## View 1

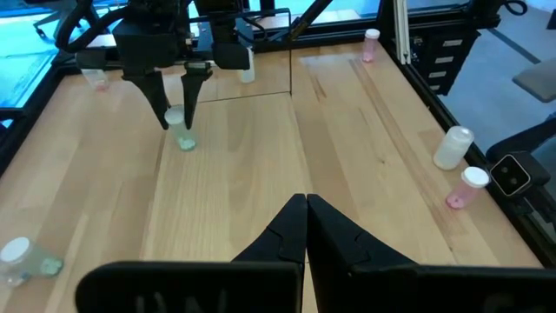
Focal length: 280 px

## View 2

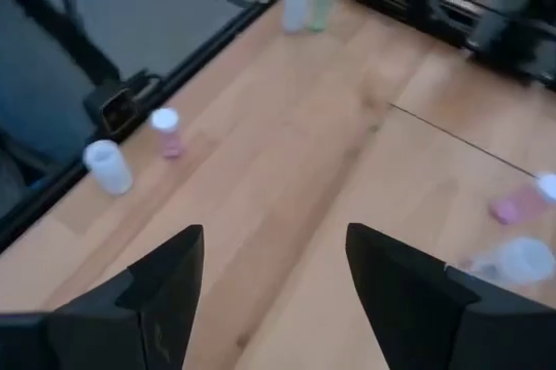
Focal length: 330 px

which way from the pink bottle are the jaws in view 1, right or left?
left
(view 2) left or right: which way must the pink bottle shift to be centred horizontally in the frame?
left
